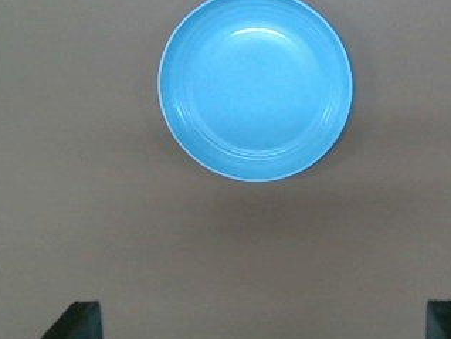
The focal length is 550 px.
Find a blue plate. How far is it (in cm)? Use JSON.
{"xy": [254, 75], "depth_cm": 57.4}
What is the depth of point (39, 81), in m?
0.583
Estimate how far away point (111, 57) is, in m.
0.577
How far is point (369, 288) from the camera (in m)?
0.621
